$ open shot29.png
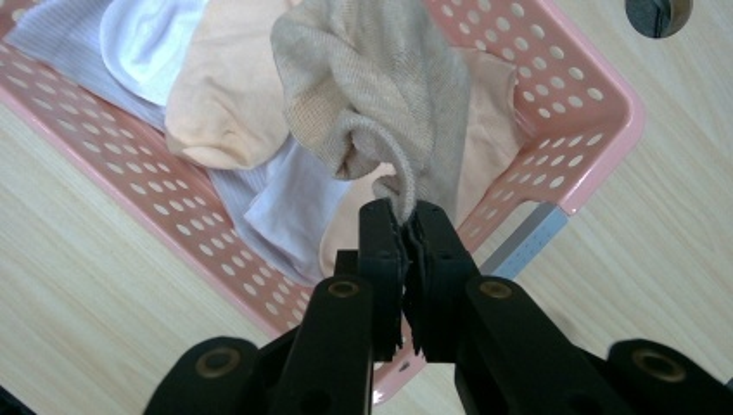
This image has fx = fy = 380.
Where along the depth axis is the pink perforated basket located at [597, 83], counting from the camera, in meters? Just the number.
0.191
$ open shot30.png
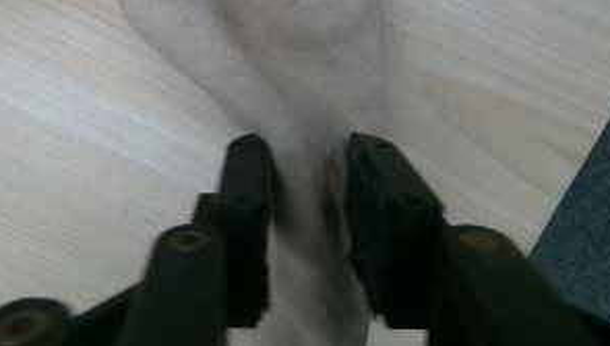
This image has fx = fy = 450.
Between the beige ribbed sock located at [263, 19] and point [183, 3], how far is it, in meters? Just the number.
0.022
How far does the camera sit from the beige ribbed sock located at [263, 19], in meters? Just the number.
0.119
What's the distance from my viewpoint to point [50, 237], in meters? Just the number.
0.158
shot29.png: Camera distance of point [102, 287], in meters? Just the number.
0.258
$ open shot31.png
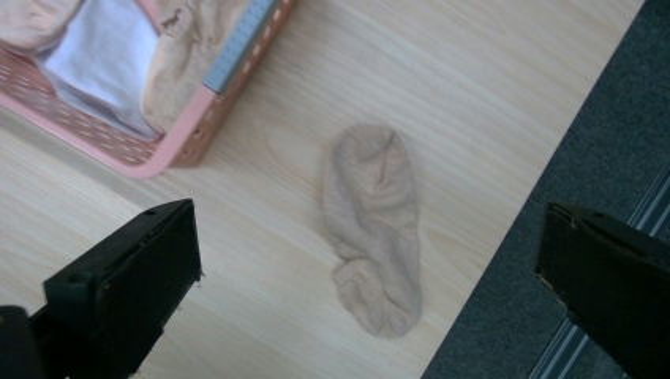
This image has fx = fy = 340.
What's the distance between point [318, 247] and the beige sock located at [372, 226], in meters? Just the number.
0.046
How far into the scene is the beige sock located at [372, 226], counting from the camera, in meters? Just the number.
0.277
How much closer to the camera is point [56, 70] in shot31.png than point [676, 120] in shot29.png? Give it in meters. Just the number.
0.044
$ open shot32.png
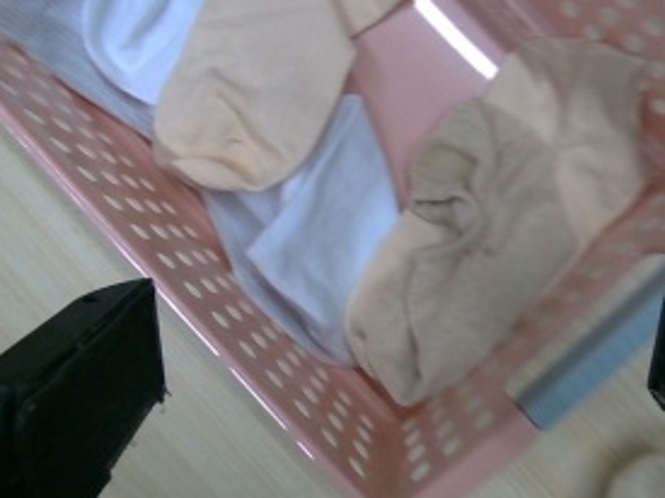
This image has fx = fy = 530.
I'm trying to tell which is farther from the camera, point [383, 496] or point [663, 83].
point [663, 83]
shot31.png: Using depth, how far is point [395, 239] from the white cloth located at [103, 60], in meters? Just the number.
0.256
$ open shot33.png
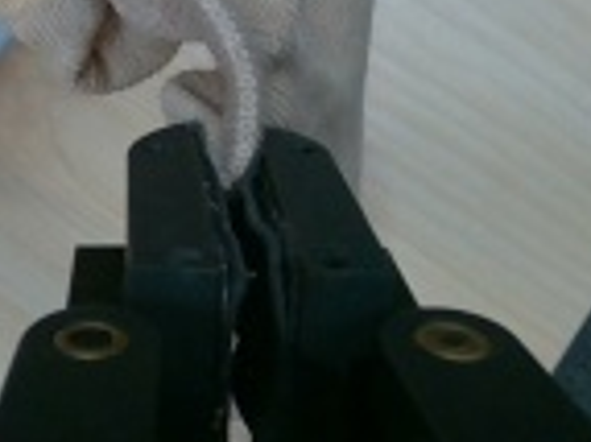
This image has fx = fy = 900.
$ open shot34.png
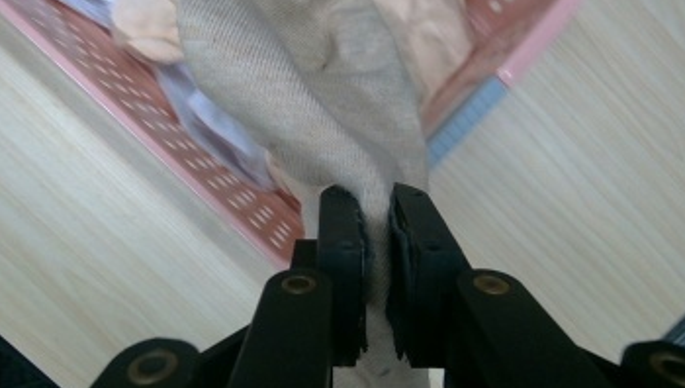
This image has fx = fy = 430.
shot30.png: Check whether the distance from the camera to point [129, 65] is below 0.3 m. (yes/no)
Yes
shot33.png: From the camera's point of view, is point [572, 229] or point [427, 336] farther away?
point [572, 229]
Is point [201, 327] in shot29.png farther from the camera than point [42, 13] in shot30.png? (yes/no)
Yes
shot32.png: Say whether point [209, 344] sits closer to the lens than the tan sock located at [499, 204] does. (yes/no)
Yes
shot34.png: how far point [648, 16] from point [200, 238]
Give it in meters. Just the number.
0.348
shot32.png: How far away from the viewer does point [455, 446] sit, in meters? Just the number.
0.188
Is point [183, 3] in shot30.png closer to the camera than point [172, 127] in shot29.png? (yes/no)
Yes
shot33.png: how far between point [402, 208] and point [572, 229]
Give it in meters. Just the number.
0.067
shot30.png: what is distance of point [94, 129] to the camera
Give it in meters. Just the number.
0.149
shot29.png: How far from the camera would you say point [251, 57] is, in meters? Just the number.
0.234
